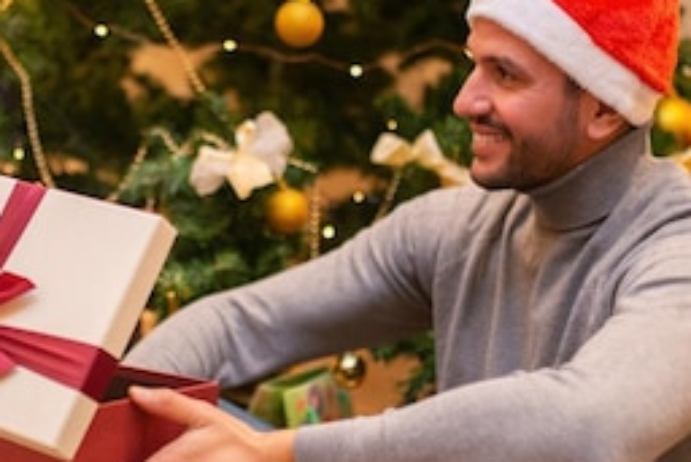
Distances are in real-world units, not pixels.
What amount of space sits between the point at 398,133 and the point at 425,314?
93 centimetres

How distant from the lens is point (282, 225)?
9.30ft

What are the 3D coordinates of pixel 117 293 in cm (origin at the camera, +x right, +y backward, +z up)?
(-18, -149, -5)

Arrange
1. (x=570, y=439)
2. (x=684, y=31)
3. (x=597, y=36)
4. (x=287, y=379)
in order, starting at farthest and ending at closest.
(x=684, y=31), (x=287, y=379), (x=597, y=36), (x=570, y=439)

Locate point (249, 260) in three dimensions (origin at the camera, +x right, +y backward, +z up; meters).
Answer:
(-0.15, -2.91, -0.05)

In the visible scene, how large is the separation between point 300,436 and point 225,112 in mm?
1372

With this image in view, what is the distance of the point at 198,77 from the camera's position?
128 inches

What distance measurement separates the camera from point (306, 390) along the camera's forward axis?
259 cm

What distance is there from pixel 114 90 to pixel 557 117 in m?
1.56

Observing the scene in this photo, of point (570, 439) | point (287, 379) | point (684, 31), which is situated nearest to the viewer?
point (570, 439)

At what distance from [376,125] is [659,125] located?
1.66 feet

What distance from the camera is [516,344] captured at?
1919mm

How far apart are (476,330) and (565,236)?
0.50 feet

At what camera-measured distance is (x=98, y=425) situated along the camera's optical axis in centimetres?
153

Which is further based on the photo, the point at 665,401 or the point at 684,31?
the point at 684,31

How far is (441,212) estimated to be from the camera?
2.05 m

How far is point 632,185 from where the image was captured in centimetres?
186

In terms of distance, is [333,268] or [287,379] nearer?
[333,268]

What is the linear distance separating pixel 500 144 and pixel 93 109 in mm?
1524

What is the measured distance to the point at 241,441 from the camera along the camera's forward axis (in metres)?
1.60

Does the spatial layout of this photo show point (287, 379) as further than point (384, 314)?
Yes

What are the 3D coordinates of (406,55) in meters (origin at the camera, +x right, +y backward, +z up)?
(0.10, -3.25, 0.30)

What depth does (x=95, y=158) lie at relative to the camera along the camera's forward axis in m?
3.19
